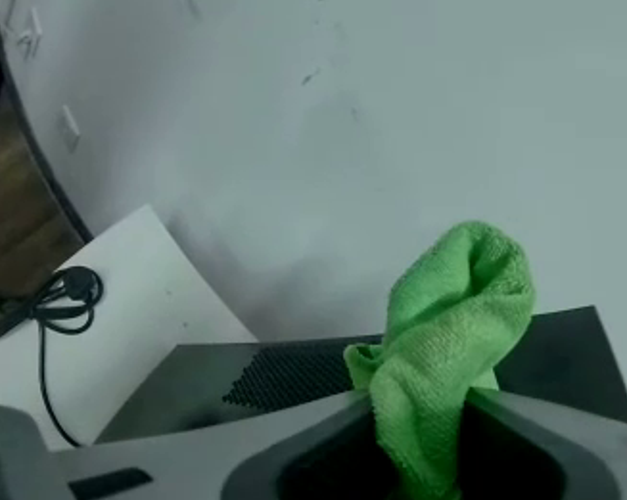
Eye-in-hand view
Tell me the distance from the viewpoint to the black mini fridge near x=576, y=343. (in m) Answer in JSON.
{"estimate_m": 0.104}
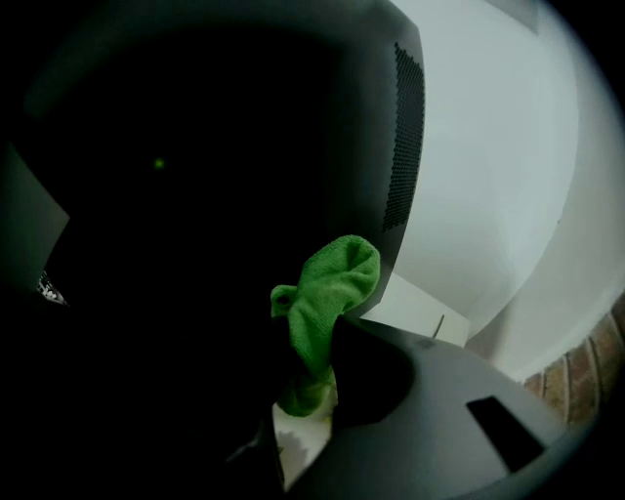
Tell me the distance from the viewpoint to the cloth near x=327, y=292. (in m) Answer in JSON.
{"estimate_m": 0.097}
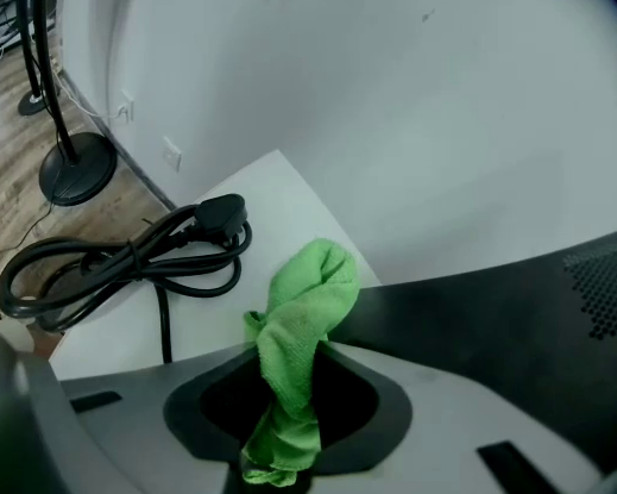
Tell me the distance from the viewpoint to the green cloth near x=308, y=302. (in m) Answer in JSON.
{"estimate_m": 0.106}
